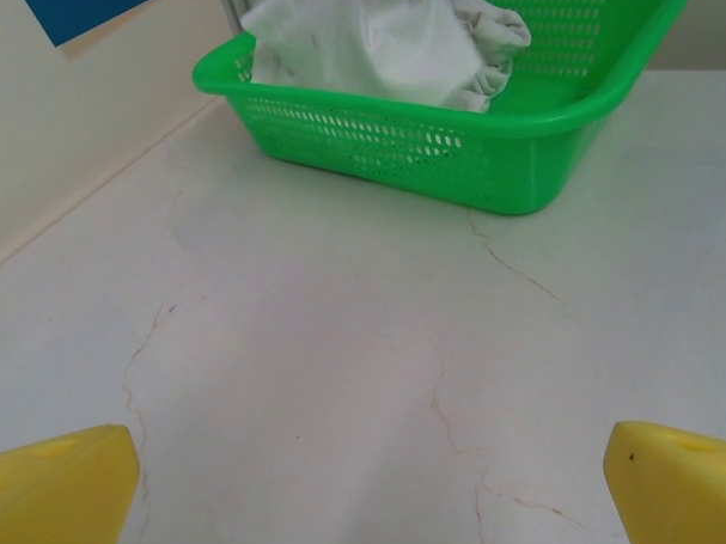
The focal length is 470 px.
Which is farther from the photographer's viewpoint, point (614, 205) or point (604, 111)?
point (614, 205)

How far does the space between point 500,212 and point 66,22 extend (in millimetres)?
487

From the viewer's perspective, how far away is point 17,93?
0.46 meters

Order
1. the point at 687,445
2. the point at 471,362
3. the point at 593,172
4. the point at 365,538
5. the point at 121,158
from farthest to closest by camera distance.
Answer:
the point at 121,158, the point at 593,172, the point at 471,362, the point at 365,538, the point at 687,445

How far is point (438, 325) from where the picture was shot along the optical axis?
293 mm

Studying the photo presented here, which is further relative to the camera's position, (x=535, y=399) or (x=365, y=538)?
(x=535, y=399)

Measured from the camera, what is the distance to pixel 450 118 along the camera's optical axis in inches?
11.16

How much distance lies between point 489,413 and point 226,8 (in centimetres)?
66.6

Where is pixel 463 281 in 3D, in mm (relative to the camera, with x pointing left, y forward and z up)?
(-67, 314, -6)

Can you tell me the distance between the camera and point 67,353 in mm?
341

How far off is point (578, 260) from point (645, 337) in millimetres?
67

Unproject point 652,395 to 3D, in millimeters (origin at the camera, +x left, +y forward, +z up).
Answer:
(-147, 236, -62)

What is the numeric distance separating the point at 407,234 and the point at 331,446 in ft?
0.56

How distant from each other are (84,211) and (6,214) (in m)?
0.07

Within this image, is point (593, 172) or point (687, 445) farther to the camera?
point (593, 172)

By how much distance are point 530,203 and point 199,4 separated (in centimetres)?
54.8

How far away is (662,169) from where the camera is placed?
0.35 metres

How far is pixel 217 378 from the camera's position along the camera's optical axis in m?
0.30

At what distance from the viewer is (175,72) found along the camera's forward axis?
24.16 inches

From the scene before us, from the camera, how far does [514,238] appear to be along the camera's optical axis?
333mm

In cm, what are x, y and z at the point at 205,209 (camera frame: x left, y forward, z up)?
(14.8, 44.0, 5.8)

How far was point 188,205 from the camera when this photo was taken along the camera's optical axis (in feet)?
1.49

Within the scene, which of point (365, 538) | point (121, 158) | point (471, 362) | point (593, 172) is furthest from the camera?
point (121, 158)
